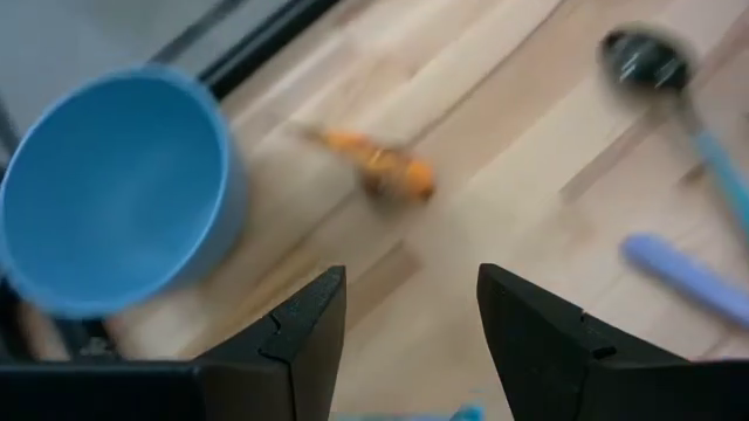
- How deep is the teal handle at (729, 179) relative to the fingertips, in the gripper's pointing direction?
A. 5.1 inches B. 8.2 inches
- A.
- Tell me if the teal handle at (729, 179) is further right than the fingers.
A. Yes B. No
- A.
